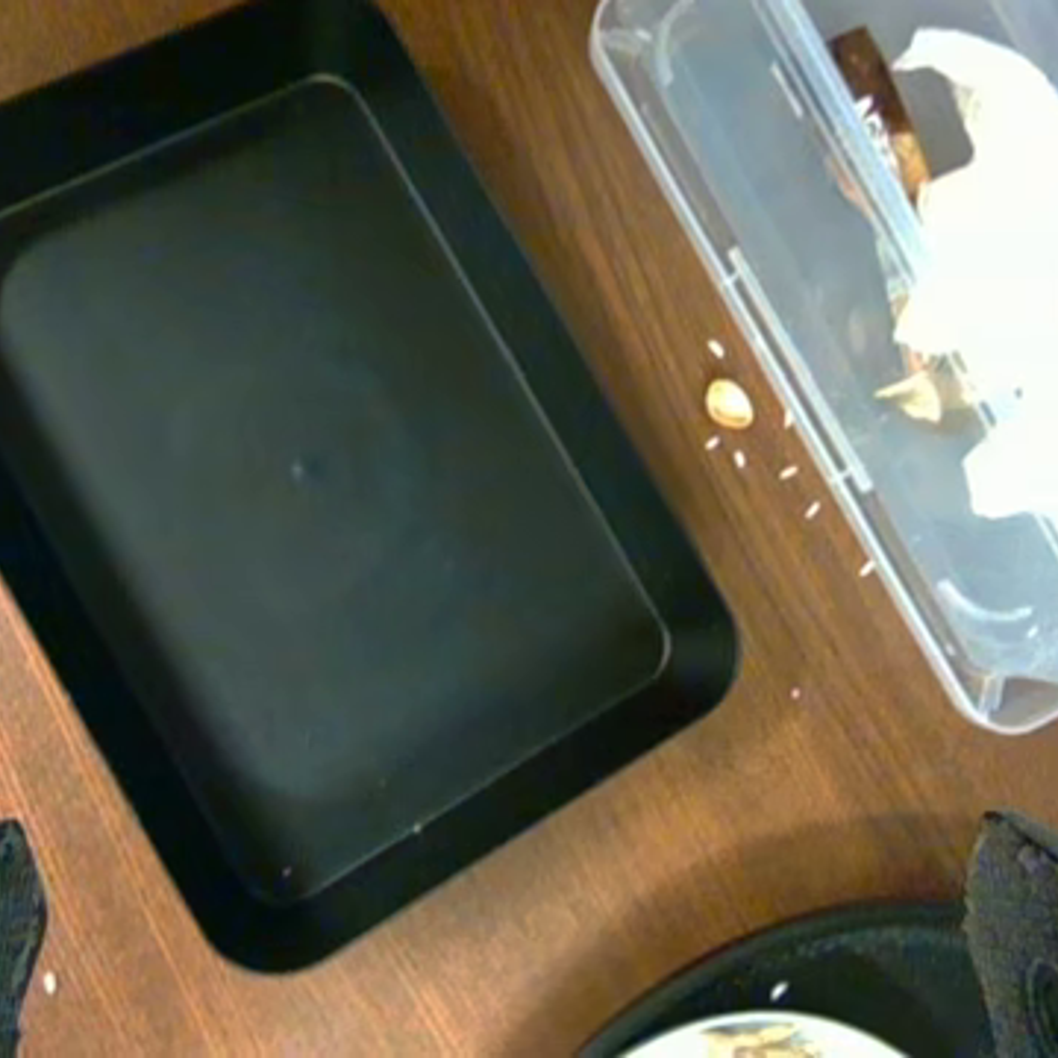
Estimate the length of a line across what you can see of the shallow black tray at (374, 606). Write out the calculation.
Real size ≈ 28.1 cm
Edge pixels: (74, 78), (502, 839)
Size in the image = sqrt((502 - 74)^2 + (839 - 78)^2) = 873 px
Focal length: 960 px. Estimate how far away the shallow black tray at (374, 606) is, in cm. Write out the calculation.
Distance from the camera = focal length * real size / size in the image = 960 * 28.1 / 873 = 30.9 cm
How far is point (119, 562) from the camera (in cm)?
31.5
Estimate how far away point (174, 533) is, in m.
0.320
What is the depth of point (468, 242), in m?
0.339
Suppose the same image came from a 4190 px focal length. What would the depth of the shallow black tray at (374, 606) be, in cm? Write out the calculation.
Distance from the camera = focal length * real size / size in the image = 4190 * 28.1 / 873 = 134.9 cm
